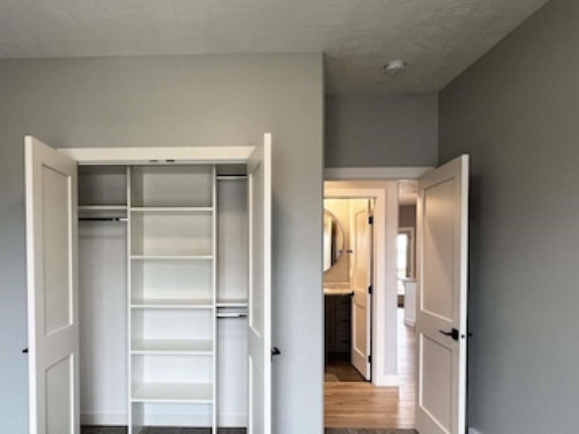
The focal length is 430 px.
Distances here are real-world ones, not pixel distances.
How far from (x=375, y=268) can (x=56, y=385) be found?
3.62 metres

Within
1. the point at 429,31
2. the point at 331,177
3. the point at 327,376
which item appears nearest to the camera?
the point at 429,31

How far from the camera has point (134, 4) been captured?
2.19m

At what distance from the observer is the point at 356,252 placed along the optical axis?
18.6ft

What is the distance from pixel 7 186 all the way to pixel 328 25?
2173 millimetres

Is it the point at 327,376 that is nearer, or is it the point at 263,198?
the point at 263,198

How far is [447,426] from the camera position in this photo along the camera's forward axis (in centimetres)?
289

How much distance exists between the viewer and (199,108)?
2.76 metres

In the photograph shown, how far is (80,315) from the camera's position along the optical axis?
310cm

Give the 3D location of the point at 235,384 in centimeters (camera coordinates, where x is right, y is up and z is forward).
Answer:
(-43, -131, 321)

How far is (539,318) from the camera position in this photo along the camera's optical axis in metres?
2.43

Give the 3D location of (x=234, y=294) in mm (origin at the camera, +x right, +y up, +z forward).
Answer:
(-447, -614, 3291)

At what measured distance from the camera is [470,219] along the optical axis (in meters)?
3.15

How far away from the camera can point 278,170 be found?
275 cm

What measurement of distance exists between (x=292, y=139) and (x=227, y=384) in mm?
1890

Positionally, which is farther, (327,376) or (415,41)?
(327,376)

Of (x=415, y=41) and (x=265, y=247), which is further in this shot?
(x=415, y=41)

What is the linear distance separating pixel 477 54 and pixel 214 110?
1703 millimetres

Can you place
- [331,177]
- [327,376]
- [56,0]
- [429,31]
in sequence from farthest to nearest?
1. [327,376]
2. [331,177]
3. [429,31]
4. [56,0]

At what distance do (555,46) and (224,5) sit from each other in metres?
1.64

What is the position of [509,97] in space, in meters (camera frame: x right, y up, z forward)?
(1.23, 0.66, 2.79)

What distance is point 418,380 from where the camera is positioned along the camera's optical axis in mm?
3433

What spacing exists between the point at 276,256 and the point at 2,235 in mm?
1773
